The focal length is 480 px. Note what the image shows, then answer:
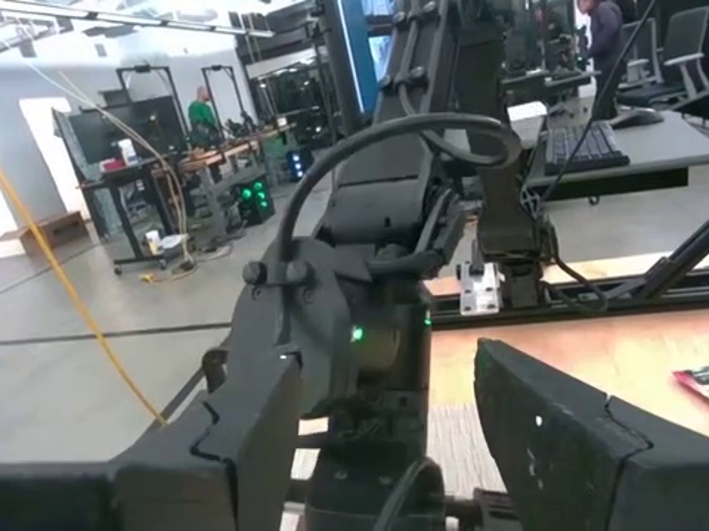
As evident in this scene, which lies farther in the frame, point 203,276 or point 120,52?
point 120,52

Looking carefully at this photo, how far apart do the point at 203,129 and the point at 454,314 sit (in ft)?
15.684

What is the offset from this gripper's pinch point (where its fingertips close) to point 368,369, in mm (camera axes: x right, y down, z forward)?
(0, 29, 115)

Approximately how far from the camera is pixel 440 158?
286 millimetres

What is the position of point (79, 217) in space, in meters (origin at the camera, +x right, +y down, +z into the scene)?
(-3.112, -0.542, 5.278)

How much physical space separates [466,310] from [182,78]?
5.293m

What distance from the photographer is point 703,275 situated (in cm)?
61.2

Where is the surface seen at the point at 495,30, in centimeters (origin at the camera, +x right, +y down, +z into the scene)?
(11.8, -19.8, 40.5)

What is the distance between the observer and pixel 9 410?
2.464m

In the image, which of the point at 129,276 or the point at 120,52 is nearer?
the point at 129,276

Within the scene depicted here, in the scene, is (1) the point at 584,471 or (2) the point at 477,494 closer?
(1) the point at 584,471

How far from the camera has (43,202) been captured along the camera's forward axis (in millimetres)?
5141

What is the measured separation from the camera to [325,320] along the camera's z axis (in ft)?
0.642

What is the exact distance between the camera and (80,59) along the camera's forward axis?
4.891 meters

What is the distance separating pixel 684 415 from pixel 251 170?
5.070 metres

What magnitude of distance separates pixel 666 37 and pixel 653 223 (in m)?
2.038

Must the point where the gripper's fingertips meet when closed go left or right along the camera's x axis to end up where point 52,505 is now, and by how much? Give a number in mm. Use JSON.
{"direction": "left", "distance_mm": 29}

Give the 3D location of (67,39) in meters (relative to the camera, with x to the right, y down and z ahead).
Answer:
(-2.956, -2.332, 4.802)

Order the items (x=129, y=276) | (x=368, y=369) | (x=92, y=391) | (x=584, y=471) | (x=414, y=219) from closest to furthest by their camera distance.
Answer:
(x=584, y=471) < (x=368, y=369) < (x=414, y=219) < (x=92, y=391) < (x=129, y=276)

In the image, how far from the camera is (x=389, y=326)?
0.241 m

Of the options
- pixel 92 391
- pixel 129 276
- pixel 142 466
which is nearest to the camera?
pixel 142 466

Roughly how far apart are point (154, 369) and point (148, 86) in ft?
11.714

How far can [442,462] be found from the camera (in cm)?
43.6

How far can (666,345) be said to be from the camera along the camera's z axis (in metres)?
0.525

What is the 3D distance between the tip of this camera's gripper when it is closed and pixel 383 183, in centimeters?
18.1

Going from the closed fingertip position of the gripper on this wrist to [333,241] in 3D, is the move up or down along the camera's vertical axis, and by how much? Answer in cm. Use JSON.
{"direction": "up", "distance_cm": 3.4}

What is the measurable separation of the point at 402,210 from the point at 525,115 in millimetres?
1190
